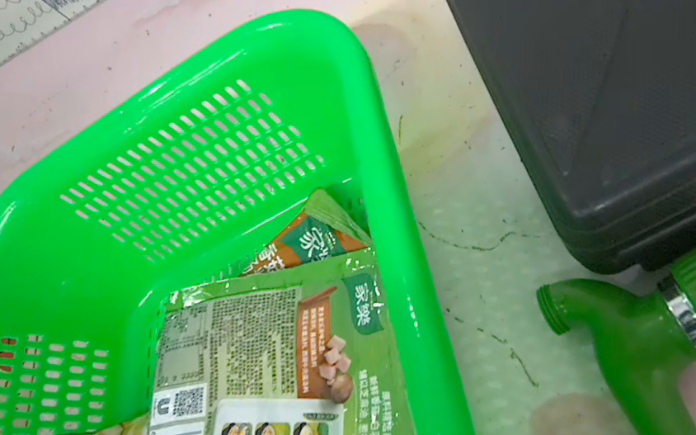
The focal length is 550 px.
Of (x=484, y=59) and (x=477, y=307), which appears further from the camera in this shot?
(x=477, y=307)

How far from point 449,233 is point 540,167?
0.289ft

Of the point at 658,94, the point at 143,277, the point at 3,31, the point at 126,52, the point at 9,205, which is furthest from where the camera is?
the point at 3,31

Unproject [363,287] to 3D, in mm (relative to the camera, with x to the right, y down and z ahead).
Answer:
(10, 31, 275)

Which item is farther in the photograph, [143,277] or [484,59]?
[143,277]

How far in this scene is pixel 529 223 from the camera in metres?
0.261

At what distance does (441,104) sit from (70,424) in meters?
0.267

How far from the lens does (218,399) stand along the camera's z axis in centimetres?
27.9

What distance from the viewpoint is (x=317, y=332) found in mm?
273

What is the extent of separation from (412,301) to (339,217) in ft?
0.442

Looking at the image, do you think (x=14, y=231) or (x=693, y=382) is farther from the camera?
(x=14, y=231)

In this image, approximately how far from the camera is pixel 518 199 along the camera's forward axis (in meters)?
0.269

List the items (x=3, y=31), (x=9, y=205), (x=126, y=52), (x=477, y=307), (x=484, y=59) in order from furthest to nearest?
(x=3, y=31) > (x=126, y=52) > (x=9, y=205) > (x=477, y=307) > (x=484, y=59)

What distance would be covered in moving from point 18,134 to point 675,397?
2.006 ft

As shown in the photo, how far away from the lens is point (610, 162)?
0.184 metres

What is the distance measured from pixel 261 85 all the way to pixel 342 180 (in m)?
0.071

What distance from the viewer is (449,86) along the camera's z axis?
319mm

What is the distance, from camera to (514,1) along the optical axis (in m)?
0.231

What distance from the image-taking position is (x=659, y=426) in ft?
0.615

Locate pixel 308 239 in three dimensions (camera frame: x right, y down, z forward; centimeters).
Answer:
(-1.9, 1.0, 31.0)

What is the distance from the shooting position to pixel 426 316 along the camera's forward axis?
0.548 ft

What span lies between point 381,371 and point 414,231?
94 millimetres

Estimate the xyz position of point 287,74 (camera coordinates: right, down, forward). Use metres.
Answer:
(-0.028, -0.066, 0.275)
